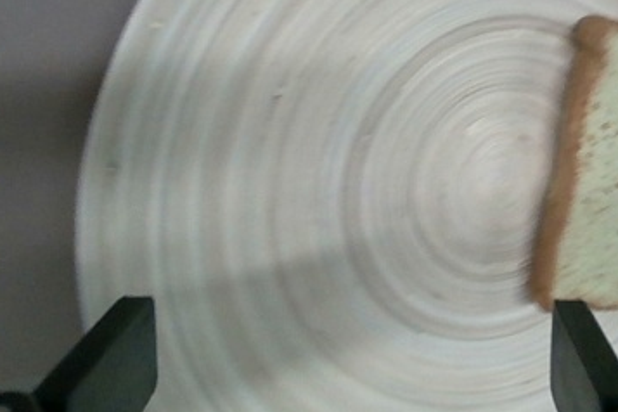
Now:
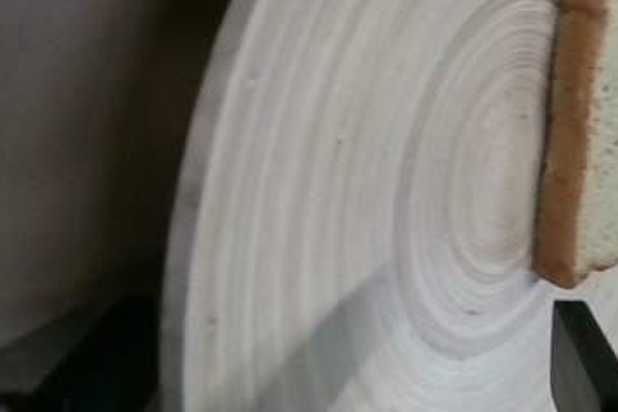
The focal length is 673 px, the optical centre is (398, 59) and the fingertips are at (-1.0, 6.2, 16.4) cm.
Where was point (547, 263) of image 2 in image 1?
[535, 284]
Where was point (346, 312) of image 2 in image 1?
[279, 239]
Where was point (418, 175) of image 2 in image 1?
[375, 151]
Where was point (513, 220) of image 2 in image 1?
[502, 231]
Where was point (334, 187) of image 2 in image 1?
[270, 129]
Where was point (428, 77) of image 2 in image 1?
[391, 72]
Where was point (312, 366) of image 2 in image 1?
[238, 282]
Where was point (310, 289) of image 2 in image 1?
[236, 201]
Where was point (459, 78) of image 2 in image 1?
[433, 82]
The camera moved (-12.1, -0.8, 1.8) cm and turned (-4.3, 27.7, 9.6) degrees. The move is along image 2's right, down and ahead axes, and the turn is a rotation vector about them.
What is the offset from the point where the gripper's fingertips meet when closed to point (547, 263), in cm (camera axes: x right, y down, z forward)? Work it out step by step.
Match in image 1: (535, 284)
Lens distortion: small
With the camera's turn undone = (535, 284) rotated by (4.3, -27.7, -9.6) degrees = (236, 232)
Disparity in x = 236 - 547 = -311 px
Pixels from centre = 236 - 398 = -162 px
Depth = (focal length * move right - pixels from centre * move ahead) / disparity = (673 * (-12.1) - (-162) * 1.8) / (-311) = (-8143.3 - (-291.6)) / (-311) = -7851.7 / (-311) = 25.2 cm
Right of the camera = (x - centre x) * depth / focal length = (547 - 398) * 25.2 / 673 = 5.6 cm
Down from the camera = (y - centre y) * depth / focal length = (263 - 59) * 25.2 / 673 = 7.6 cm
Offset = (right, down, depth) - fingertips = (5.6, 7.6, 25.2) - (-1.0, 6.2, 16.4) = (6.6, 1.4, 8.8) cm
Between the fingers? no
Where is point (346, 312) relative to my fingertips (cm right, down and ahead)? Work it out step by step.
Match in image 1: (279, 239)
Lens distortion: small
With the camera's turn undone = (279, 239) rotated by (4.3, -27.7, -9.6) degrees = (-75, 271)
Disparity in x = -75 - 346 = -421 px
Pixels from centre = -75 - 398 = -473 px
Depth = (focal length * move right - pixels from centre * move ahead) / disparity = (673 * (-12.1) - (-473) * 1.8) / (-421) = (-8143.3 - (-851.4)) / (-421) = -7291.9 / (-421) = 17.3 cm
Right of the camera = (x - centre x) * depth / focal length = (346 - 398) * 17.3 / 673 = -1.3 cm
Down from the camera = (y - centre y) * depth / focal length = (312 - 59) * 17.3 / 673 = 6.5 cm
Offset = (right, down, depth) - fingertips = (-1.3, 6.5, 17.3) - (-1.0, 6.2, 16.4) = (-0.3, 0.3, 0.9) cm
Between the fingers? maybe
